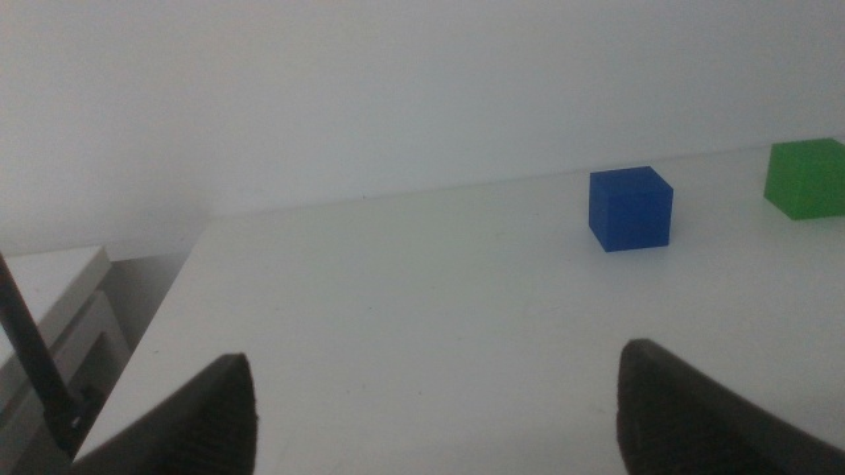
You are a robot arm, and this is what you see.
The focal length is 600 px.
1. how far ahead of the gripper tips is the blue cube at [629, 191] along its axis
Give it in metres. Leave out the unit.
0.351
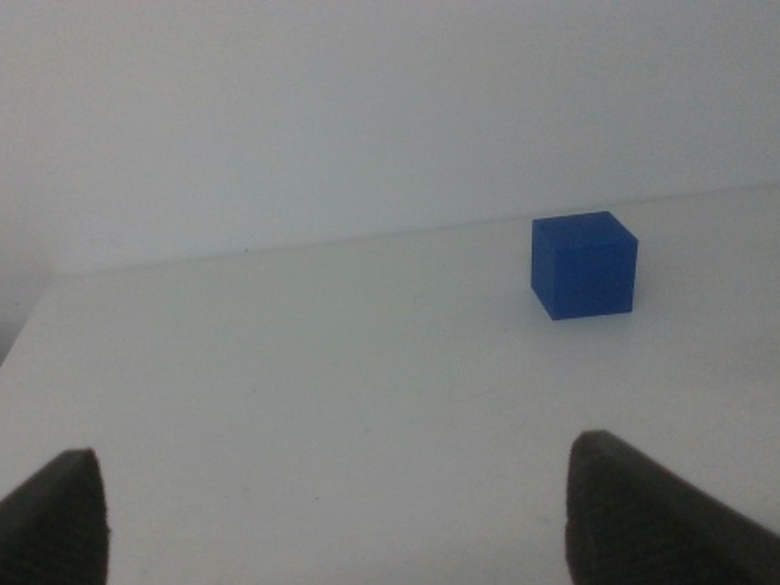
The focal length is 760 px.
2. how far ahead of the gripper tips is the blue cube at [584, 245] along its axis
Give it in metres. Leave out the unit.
0.348
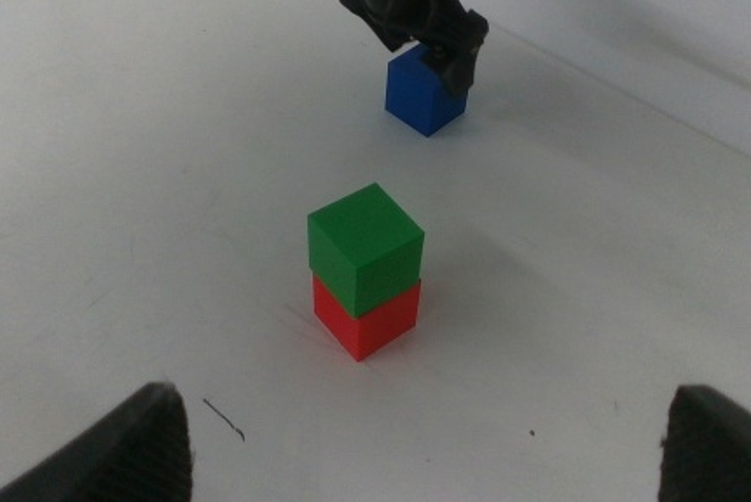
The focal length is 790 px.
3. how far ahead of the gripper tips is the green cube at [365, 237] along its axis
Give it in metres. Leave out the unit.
0.326
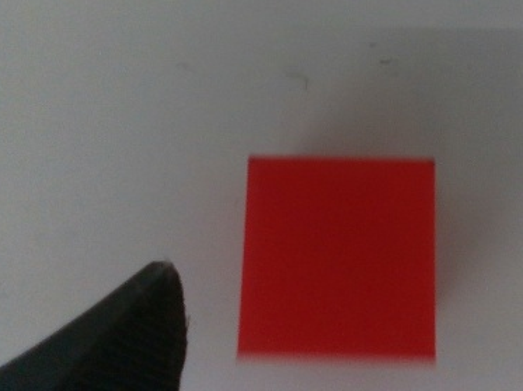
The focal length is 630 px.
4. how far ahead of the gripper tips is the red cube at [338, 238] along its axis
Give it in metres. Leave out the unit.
0.044
